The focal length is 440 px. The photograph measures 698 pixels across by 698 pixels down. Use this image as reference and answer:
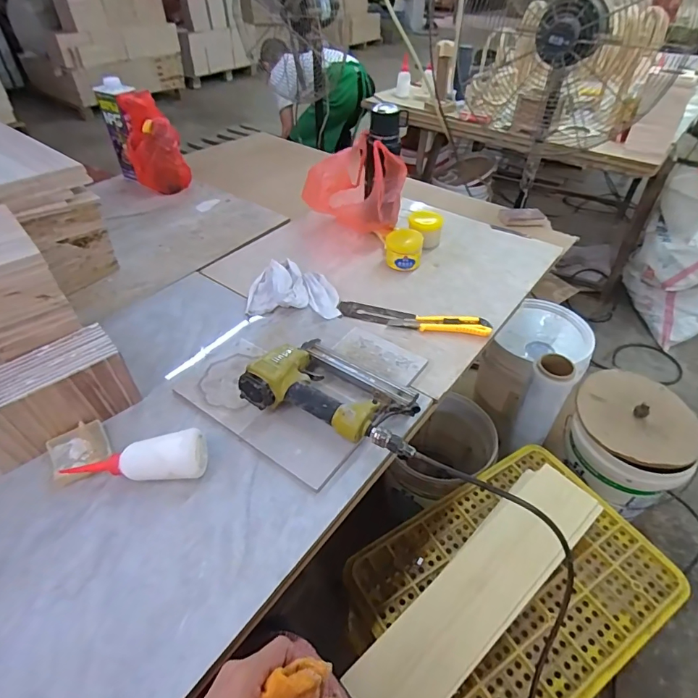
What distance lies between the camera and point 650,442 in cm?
111.0

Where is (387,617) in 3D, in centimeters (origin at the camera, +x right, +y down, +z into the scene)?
(7.3, 50.6, 82.3)

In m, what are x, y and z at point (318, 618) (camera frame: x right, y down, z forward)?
(-0.077, 0.678, 1.097)

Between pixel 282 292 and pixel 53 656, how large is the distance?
23.29 inches

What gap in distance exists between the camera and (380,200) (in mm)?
967

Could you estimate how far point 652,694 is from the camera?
981 millimetres

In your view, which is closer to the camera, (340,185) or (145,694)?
(145,694)

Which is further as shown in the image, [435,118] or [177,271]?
[435,118]

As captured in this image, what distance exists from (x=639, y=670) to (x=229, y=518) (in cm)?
108.4

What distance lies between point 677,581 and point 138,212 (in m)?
1.51

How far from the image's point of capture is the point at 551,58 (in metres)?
1.07

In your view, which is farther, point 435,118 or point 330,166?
point 435,118

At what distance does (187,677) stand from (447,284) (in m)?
0.78

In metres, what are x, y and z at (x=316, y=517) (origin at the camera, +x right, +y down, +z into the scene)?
(-0.042, 0.213, 0.551)

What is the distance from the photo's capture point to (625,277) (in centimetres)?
190.7

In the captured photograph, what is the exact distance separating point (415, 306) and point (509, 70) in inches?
68.67

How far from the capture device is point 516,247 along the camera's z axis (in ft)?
3.39

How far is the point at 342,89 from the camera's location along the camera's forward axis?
2.15 metres

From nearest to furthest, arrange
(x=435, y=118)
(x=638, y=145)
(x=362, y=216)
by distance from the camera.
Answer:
(x=362, y=216)
(x=638, y=145)
(x=435, y=118)

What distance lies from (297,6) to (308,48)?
0.14 m

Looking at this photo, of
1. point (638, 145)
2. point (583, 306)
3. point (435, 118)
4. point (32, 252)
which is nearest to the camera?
point (32, 252)

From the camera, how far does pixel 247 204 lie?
1.19 metres

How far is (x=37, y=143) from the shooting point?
2.940 feet
